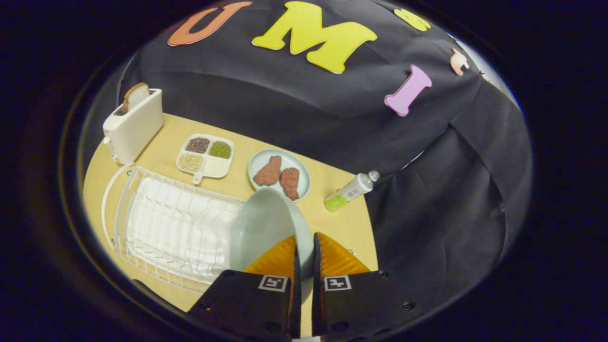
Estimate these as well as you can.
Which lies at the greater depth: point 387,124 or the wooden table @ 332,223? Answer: The more distant is point 387,124.
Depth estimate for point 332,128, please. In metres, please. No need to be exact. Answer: 0.61 metres or so.
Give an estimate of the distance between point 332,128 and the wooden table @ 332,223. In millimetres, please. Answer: They're about 431 millimetres apart.
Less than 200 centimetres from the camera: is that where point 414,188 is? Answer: Yes
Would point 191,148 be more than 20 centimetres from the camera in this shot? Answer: Yes
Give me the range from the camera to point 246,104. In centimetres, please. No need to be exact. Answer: I'd estimate 48 centimetres.
